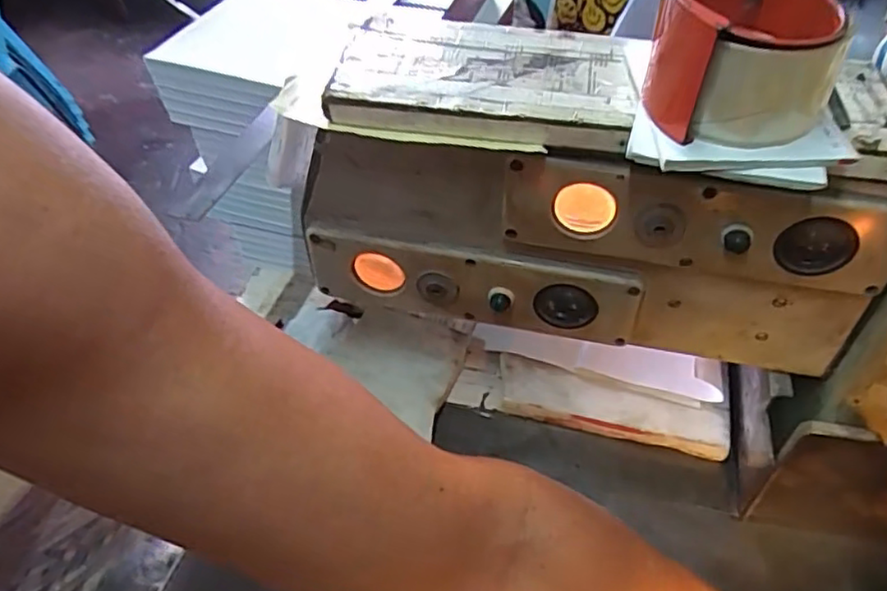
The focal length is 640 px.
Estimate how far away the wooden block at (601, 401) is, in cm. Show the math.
Edge pixels: (500, 382), (730, 437)
Real span ≈ 19.9 cm
Apparent span = √((730 − 500)² + (437 − 382)²) = 236 px
Distance = focal length × real span ÷ apparent span = 640 × 19.9 ÷ 236 = 54.0 cm
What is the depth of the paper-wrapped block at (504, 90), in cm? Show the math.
Edge pixels: (337, 64), (638, 101)
Real span ≈ 17.8 cm
Apparent span = √((638 − 337)² + (101 − 64)²) = 303 px
Distance = focal length × real span ÷ apparent span = 640 × 17.8 ÷ 303 = 37.6 cm
